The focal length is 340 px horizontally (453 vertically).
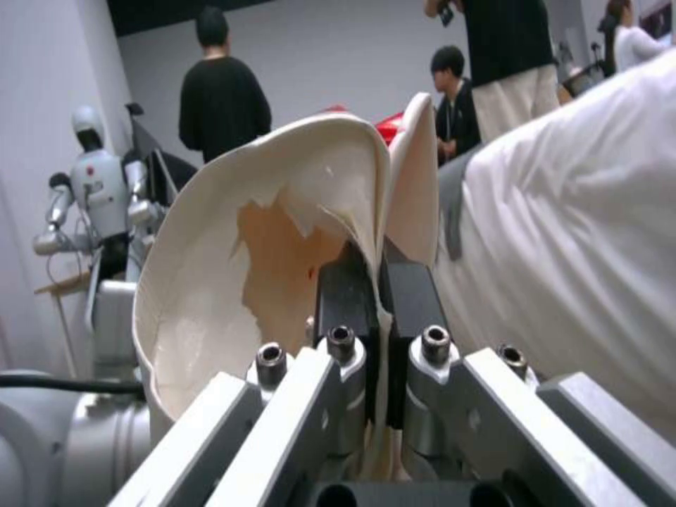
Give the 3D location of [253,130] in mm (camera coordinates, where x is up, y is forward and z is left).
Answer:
(491, 1804, 468)

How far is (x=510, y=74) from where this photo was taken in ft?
4.043

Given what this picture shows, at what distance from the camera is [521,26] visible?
1219 mm

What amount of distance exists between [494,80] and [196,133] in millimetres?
1404

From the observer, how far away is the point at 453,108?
2303 mm

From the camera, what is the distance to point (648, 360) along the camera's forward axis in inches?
12.29

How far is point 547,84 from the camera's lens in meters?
1.274

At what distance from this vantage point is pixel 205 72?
169.5 centimetres

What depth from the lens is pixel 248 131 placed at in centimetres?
177.9

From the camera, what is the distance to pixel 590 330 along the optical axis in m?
0.367

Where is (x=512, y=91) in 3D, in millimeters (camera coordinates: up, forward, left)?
(446, 1240, -623)

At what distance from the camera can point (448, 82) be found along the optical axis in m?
2.351

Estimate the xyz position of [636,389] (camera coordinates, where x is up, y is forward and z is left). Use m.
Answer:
(-0.098, 0.327, -0.284)
